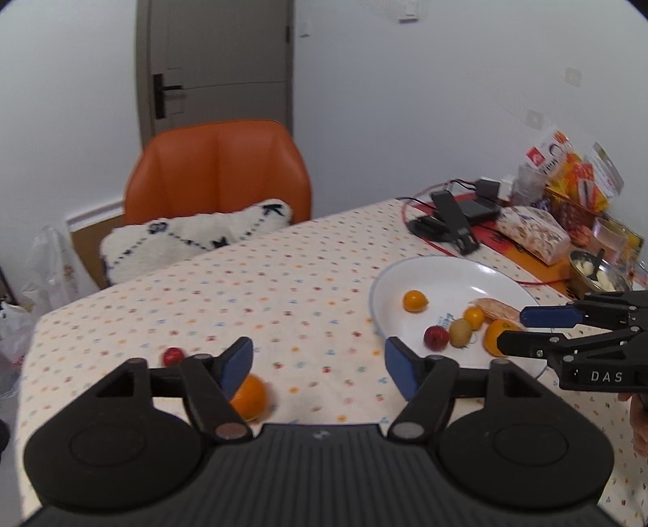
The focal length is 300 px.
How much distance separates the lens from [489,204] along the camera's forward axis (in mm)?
611

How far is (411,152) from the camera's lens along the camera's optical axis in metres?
1.10

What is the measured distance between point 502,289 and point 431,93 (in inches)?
35.72

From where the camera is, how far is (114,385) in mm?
73

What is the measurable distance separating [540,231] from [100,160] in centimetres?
170.6

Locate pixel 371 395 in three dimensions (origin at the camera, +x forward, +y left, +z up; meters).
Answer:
(0.246, -0.045, -0.109)

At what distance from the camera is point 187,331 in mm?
302

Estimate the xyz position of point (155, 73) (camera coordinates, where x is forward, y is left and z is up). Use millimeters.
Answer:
(1071, 806, 964)

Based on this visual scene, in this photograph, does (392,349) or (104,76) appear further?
(104,76)

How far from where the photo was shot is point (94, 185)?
3.807ft

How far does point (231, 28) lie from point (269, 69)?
0.35m

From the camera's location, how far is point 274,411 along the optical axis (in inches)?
9.08

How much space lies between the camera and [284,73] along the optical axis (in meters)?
1.48

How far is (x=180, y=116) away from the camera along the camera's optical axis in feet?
4.18

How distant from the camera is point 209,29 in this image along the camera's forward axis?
1.10m

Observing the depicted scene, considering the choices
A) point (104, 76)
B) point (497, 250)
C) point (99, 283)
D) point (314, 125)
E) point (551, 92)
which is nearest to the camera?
point (497, 250)

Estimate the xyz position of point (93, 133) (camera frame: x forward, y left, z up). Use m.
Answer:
(1.037, 1.098, 0.665)

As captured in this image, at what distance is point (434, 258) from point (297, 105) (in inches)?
61.94

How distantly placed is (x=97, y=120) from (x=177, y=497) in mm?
1625

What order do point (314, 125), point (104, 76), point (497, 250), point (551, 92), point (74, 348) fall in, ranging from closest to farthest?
1. point (74, 348)
2. point (497, 250)
3. point (551, 92)
4. point (104, 76)
5. point (314, 125)

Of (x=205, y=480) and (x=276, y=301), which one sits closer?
(x=205, y=480)

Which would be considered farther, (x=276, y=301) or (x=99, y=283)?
(x=99, y=283)
